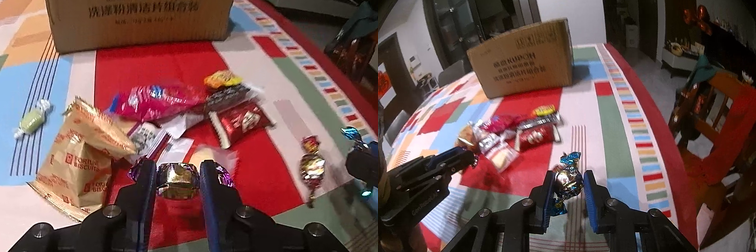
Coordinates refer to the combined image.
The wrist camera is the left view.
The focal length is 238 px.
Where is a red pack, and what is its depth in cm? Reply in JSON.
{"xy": [240, 122], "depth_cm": 19.8}
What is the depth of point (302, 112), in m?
0.24
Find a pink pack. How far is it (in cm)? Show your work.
Pixel: (157, 101)
Opposite edges: (109, 108), (206, 97)
Apparent size = sqrt((206 - 109)^2 + (108 - 97)^2) = 98 px
Actual size: about 8.1 cm
Depth = focal length * actual size / apparent size = 238 * 8.1 / 98 = 19.7 cm
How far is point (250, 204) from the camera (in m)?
0.16
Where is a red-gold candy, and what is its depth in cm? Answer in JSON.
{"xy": [310, 167], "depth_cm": 17.3}
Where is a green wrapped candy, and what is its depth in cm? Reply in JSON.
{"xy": [31, 120], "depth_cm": 19.2}
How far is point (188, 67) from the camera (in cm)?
27.7
